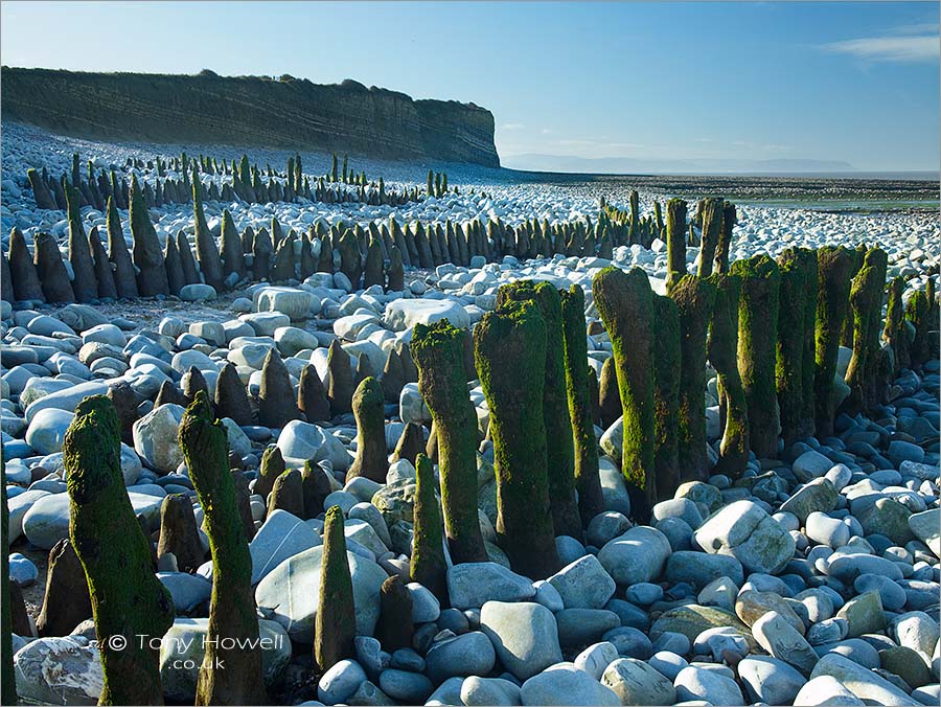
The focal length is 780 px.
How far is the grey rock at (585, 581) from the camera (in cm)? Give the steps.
Edges: (563, 605), (610, 575)
True span: about 27.3 cm
Apparent span = sqrt((610 - 563)^2 + (605 - 575)^2) = 56 px
Depth = focal length * true span / apparent span = 780 * 27.3 / 56 = 380.2 cm
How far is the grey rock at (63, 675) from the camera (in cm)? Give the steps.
Edges: (14, 669), (102, 669)
True span: about 33.1 cm
Apparent span = 102 - 14 = 88 px
Depth = focal length * true span / apparent span = 780 * 33.1 / 88 = 293.4 cm
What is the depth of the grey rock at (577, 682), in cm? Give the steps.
Edges: (520, 694), (617, 696)
True span: about 36.6 cm
Apparent span = sqrt((617 - 520)^2 + (696 - 694)^2) = 97 px
Depth = focal length * true span / apparent span = 780 * 36.6 / 97 = 294.3 cm
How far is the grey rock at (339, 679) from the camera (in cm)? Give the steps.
Edges: (320, 701), (359, 664)
True span: about 20.8 cm
Apparent span = sqrt((359 - 320)^2 + (701 - 664)^2) = 54 px
Depth = focal length * true span / apparent span = 780 * 20.8 / 54 = 300.4 cm
